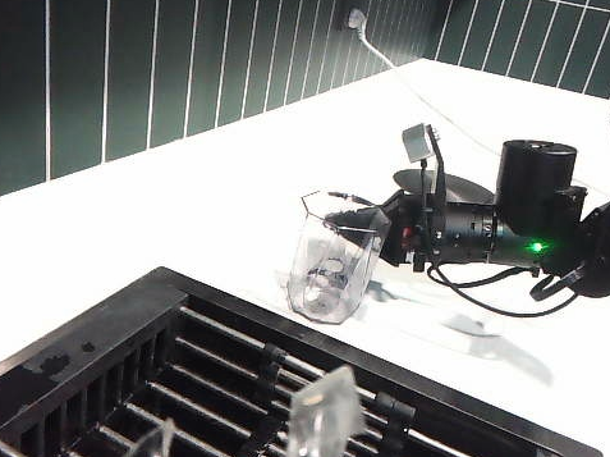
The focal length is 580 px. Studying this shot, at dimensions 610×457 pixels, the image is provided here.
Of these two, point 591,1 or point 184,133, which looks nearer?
point 184,133

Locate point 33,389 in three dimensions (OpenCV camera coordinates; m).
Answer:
(-0.178, 0.106, 0.375)

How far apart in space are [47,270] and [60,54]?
0.639 ft

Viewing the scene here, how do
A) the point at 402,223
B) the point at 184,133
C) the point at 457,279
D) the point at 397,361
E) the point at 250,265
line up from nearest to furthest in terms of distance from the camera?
the point at 397,361 → the point at 402,223 → the point at 250,265 → the point at 457,279 → the point at 184,133

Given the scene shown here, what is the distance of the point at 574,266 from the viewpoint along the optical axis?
0.510 metres

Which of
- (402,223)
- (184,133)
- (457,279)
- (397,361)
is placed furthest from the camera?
(184,133)

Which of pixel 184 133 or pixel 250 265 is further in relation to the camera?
pixel 184 133

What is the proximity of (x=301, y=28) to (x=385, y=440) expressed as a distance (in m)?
0.723

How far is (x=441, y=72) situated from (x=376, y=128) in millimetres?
669

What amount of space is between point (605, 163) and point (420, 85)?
0.557m

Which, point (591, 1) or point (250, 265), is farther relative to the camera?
point (591, 1)

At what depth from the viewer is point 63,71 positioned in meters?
0.522

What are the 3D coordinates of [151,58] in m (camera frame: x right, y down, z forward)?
(-0.169, -0.188, 0.634)

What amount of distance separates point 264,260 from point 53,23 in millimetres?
298

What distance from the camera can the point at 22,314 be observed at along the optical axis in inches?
17.78

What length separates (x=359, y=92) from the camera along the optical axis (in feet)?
4.466

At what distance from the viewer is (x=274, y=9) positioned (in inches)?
34.06

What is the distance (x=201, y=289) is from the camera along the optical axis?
1.723ft

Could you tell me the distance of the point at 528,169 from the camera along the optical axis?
51.4 centimetres

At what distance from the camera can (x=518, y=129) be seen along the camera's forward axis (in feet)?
4.630

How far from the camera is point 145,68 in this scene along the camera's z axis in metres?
0.630

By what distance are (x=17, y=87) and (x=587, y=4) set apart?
171.0 centimetres

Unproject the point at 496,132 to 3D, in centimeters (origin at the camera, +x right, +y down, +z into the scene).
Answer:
(43.4, -21.8, 134.4)
